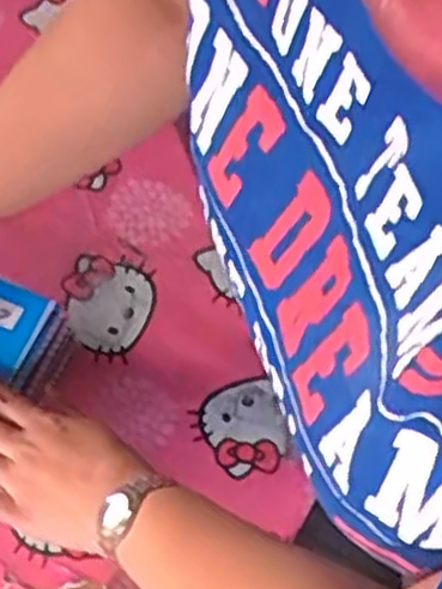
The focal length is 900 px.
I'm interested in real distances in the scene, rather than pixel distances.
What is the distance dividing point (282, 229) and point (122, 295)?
370mm

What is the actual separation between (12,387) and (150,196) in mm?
223

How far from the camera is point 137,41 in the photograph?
0.53 m

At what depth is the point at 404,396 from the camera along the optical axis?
0.26m

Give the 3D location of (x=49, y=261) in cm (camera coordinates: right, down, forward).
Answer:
(-13.5, -2.6, 70.3)

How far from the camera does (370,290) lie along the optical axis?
0.966 ft

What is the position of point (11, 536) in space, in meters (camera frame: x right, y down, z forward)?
(-0.146, 0.169, 0.603)

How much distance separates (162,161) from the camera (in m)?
0.77

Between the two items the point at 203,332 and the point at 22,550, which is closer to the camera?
the point at 22,550

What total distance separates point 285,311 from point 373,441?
0.08 m

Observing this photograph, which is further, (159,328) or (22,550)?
(159,328)

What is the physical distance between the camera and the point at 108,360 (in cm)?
67.5

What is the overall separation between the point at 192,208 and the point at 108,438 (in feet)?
0.83

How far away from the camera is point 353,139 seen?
31.1 cm

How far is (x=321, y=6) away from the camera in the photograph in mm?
308

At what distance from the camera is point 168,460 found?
0.65m

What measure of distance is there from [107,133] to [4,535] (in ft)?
0.93

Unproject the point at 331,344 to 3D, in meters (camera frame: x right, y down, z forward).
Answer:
(0.038, 0.018, 0.313)

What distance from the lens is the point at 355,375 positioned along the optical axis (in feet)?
0.95

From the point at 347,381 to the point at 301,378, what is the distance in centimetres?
3.6
